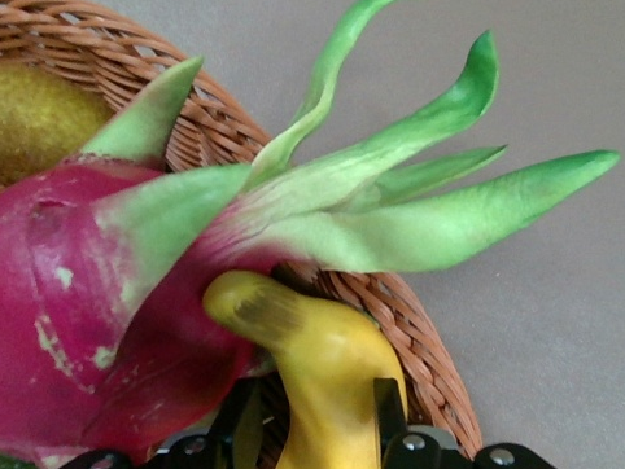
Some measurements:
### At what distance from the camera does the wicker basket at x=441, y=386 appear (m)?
Around 0.172 m.

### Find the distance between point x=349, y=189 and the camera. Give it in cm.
Around 14.4 cm.

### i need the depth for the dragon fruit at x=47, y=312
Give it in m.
Around 0.140 m.

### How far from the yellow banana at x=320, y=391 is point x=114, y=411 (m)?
Around 0.060 m.

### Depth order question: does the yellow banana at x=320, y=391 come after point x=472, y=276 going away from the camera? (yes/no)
No.

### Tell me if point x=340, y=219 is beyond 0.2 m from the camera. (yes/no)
No.

